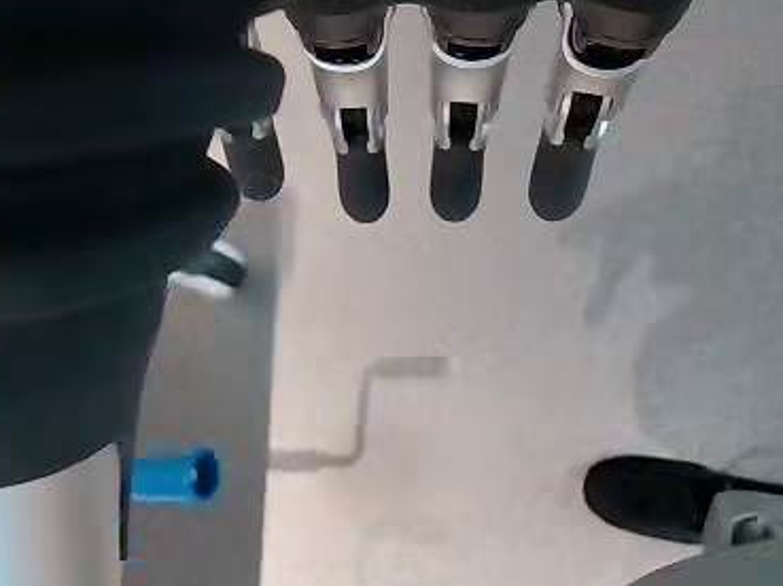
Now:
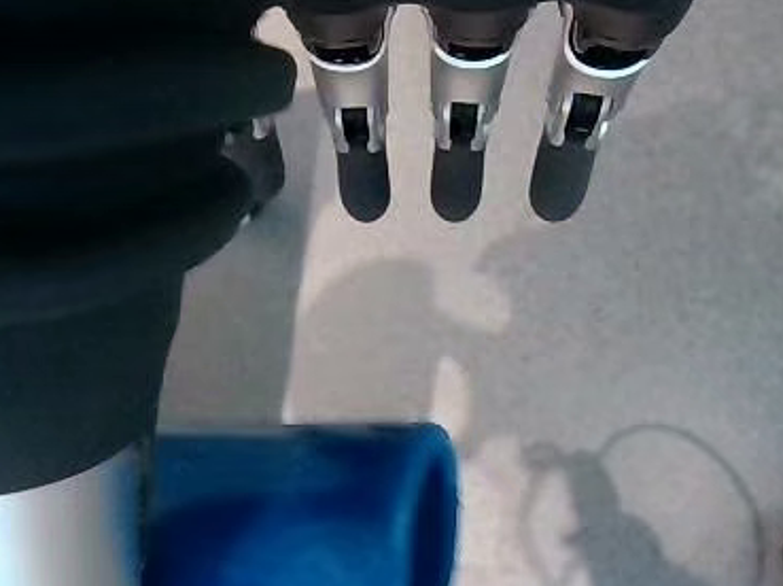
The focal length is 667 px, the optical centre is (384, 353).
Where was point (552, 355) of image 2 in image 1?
[444, 365]
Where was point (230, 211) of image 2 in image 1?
on the gripper
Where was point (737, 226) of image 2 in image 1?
[563, 258]
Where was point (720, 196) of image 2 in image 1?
[551, 237]
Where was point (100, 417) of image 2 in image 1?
on the gripper
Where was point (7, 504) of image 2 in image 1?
on the gripper
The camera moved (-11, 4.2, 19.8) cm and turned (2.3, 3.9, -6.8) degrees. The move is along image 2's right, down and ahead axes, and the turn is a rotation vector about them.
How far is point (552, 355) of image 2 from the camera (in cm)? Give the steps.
In image 1: (444, 365)
Lens distortion: small
Without the rotation = (444, 365) rotated by (-2.3, -3.9, 6.8) degrees = (395, 396)
Parallax in x = 395 - 552 = -157 px
Pixels from centre = 395 - 384 = 11 px
Depth = (focal length * move right - pixels from centre * move ahead) / parallax = (667 * (-11) - 11 * 19.8) / (-157) = (-7337 - 217.8) / (-157) = -7554.8 / (-157) = 48.1 cm
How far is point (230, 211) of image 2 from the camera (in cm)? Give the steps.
In image 1: it moves with the camera, so can't triangulate
Depth: about 7.5 cm
